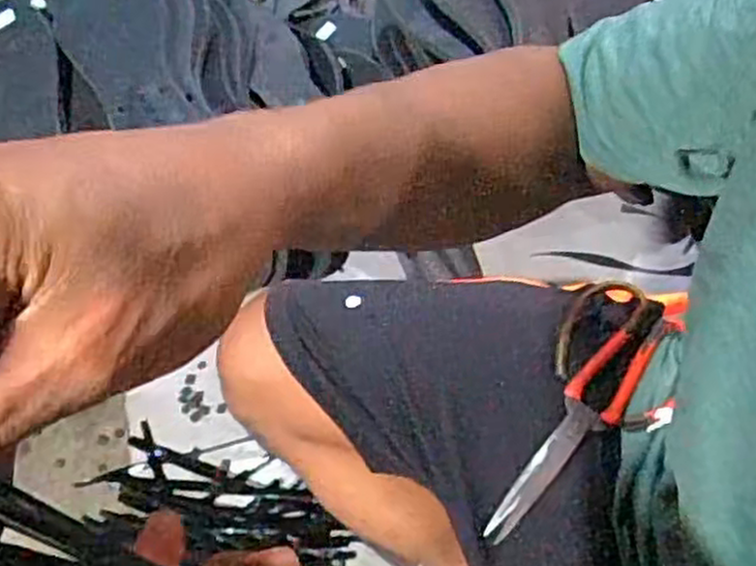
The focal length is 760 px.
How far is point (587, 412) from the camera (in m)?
0.540
